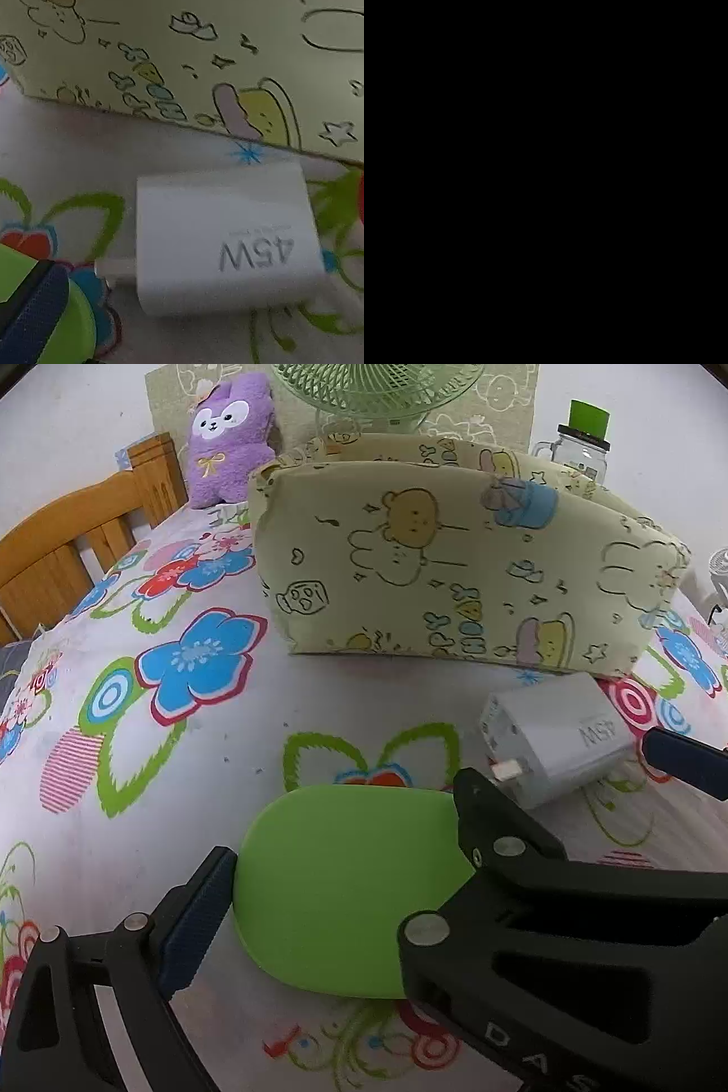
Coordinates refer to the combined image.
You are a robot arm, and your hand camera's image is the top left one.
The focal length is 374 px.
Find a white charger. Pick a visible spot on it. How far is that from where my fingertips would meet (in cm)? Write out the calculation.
Where the fingertips would meet: at (220, 262), depth ~ 12.9 cm
White charger: at (226, 247), depth ~ 10.7 cm
Ahead = object depth - fingertip depth = 10.7 - 12.9 = -2.2 cm
Right of the fingertips ~ 0.1 cm
Down from the fingertips ~ -1.1 cm
Total distance = sqrt(ahead**2 + right**2 + down**2) = sqrt((-2.2)**2 + 0.1**2 + (-1.1)**2) = 2.5 cm
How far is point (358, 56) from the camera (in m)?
0.101
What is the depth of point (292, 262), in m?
0.104
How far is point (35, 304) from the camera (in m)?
0.086
